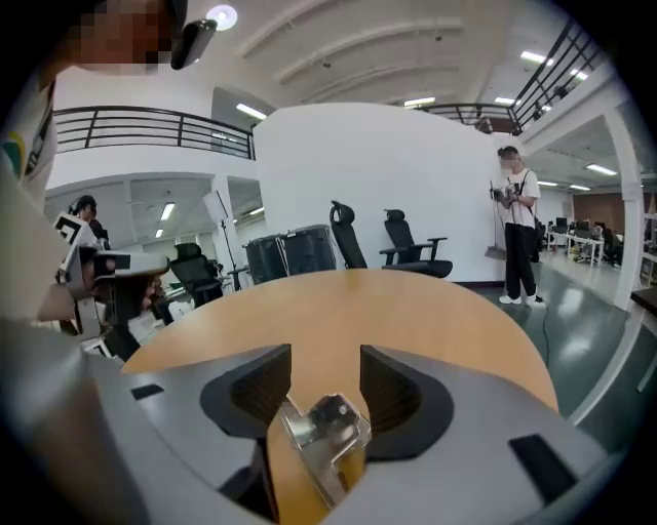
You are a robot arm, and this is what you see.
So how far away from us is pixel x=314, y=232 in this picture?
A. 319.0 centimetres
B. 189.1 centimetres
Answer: B.
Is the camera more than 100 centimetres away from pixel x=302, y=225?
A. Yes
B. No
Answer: A.
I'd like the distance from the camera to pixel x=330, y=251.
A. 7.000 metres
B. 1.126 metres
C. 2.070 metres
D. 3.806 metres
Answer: C.
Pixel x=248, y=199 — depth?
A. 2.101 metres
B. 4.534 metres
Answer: B.
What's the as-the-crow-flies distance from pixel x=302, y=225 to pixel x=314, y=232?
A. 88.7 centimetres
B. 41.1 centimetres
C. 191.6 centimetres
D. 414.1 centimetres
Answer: A.
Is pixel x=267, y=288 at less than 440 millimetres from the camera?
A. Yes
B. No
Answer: B.
